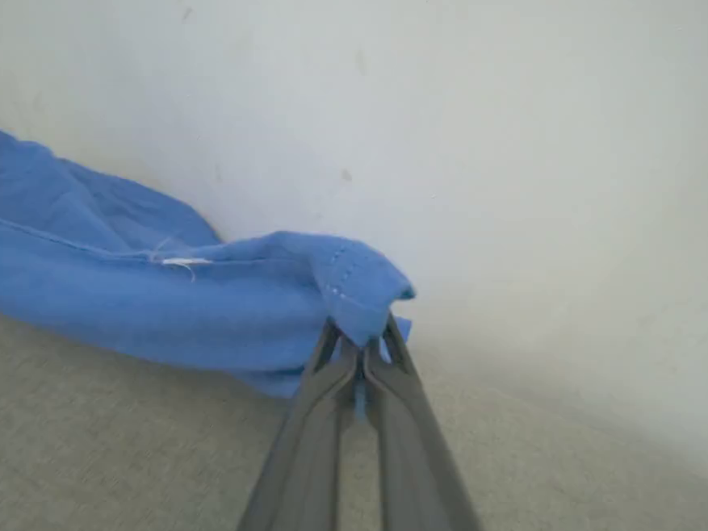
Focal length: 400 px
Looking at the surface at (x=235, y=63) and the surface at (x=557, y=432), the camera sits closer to the surface at (x=557, y=432).
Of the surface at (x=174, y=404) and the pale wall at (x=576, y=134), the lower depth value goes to the surface at (x=174, y=404).
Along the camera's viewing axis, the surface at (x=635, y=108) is 9 inches out.
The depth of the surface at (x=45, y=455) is 7 inches.
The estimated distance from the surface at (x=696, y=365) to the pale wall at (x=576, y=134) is 9 inches.
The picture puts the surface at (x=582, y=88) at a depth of 9 inches.
